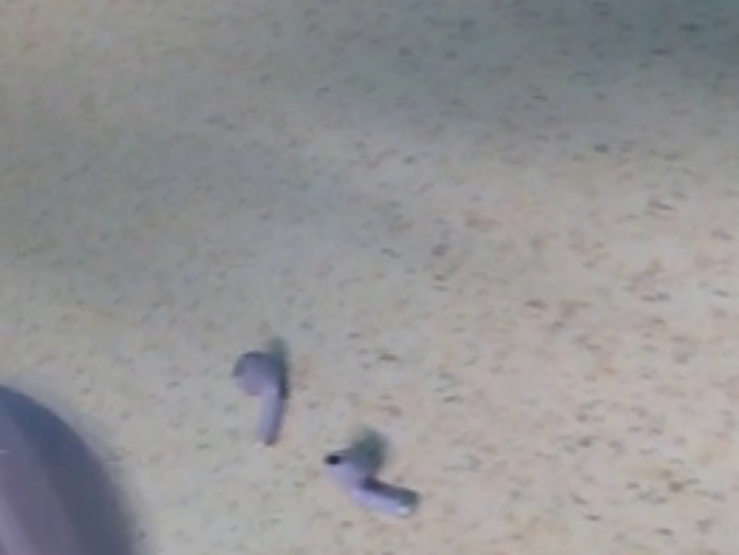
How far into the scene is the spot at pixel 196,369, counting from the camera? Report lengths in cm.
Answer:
around 42.2 cm
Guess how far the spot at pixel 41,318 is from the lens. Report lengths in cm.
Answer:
around 50.1 cm
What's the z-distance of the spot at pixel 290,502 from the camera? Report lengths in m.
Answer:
around 0.372 m
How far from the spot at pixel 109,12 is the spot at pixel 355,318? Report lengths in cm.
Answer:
around 25.6 cm
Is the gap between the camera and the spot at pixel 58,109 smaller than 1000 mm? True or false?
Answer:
true
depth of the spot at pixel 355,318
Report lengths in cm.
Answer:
around 38.0 cm
